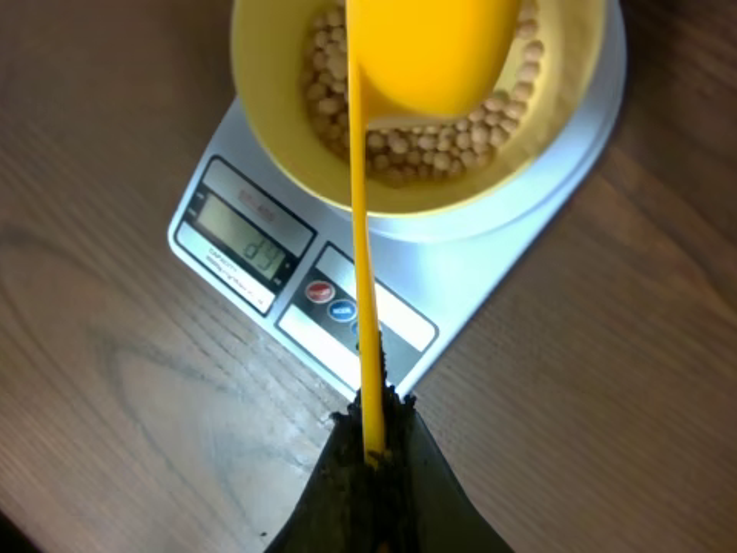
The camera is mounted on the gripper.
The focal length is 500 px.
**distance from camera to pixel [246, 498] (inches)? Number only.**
11.5

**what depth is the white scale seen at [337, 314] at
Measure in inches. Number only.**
9.5

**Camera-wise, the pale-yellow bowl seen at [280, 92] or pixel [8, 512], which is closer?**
pale-yellow bowl seen at [280, 92]

